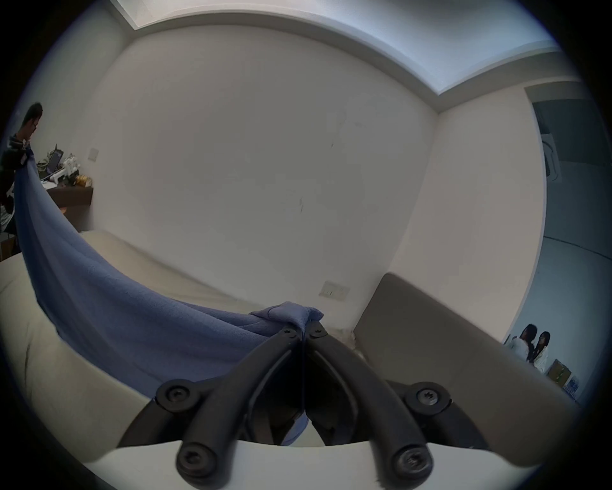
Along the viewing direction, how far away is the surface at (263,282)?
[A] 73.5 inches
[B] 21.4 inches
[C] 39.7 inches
[C] 39.7 inches

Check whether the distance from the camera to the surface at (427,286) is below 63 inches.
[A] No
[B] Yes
[B] Yes

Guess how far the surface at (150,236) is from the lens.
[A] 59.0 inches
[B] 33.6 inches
[B] 33.6 inches

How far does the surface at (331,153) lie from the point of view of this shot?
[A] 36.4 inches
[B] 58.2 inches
[A] 36.4 inches

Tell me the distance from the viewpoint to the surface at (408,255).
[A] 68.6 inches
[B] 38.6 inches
[B] 38.6 inches

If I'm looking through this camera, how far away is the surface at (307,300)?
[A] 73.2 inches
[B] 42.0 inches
[B] 42.0 inches

